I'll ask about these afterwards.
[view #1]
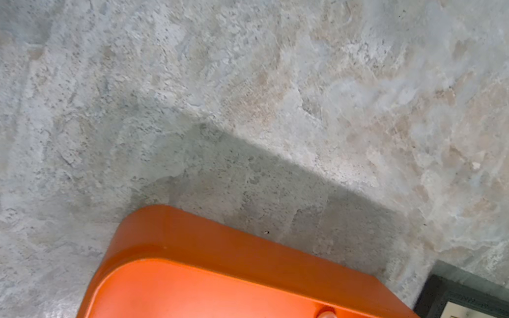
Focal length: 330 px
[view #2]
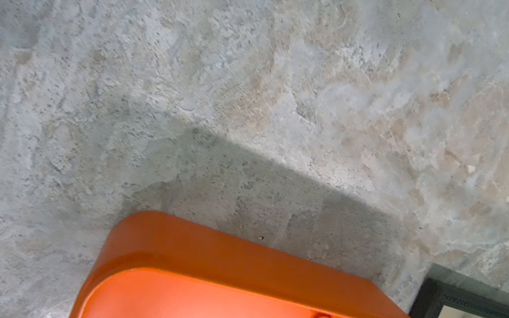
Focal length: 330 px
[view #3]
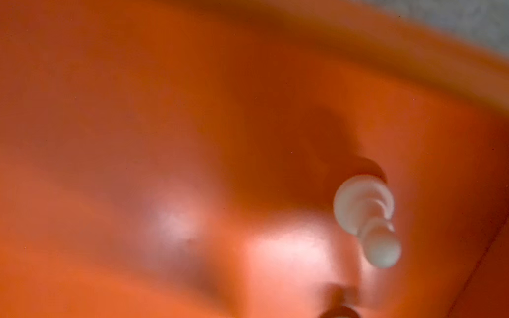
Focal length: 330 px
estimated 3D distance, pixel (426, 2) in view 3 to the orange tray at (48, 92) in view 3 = 3.4 inches
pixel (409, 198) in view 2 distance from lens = 8.6 inches
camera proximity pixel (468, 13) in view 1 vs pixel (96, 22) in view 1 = pixel (96, 22) in view 1
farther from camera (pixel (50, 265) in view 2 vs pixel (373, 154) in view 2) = pixel (373, 154) in view 2
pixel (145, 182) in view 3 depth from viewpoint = 3.6 inches
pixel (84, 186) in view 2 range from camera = 6.9 inches
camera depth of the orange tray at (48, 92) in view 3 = 3.3 inches
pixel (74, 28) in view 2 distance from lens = 6.6 inches
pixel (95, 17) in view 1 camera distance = 6.7 inches
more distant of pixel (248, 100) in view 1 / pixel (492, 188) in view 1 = pixel (492, 188) in view 1
